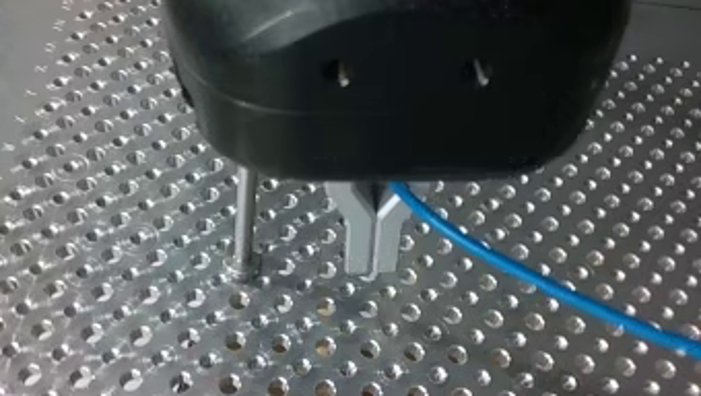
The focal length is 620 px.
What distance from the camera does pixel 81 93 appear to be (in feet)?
1.13

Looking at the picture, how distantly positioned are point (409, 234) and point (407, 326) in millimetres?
53

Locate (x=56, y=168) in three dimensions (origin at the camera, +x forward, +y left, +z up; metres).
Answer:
(0.312, 0.148, 0.015)

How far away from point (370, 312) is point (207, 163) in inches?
4.60

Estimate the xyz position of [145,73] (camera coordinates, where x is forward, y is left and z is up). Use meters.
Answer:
(0.362, 0.119, 0.072)

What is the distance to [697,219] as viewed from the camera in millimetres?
361

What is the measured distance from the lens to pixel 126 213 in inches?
11.90

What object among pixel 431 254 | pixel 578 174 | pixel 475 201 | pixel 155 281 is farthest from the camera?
pixel 578 174

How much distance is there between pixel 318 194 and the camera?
32.8 cm

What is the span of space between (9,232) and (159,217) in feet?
0.22

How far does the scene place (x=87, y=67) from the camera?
1.176 ft

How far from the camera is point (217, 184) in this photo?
0.32m

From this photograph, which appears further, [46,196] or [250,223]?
[46,196]

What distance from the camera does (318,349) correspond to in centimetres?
27.8

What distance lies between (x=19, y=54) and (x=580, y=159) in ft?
1.08

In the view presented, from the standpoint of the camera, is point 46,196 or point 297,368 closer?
point 297,368

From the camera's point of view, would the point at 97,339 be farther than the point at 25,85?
No

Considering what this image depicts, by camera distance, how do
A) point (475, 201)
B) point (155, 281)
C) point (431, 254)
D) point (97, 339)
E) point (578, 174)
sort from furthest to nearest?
point (578, 174) → point (475, 201) → point (431, 254) → point (155, 281) → point (97, 339)

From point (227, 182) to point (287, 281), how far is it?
68 mm

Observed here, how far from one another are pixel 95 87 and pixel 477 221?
225 mm

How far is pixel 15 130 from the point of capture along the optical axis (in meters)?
0.32

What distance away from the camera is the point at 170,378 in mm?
256

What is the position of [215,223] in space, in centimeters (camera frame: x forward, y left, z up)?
(30.7, 6.7, -1.3)
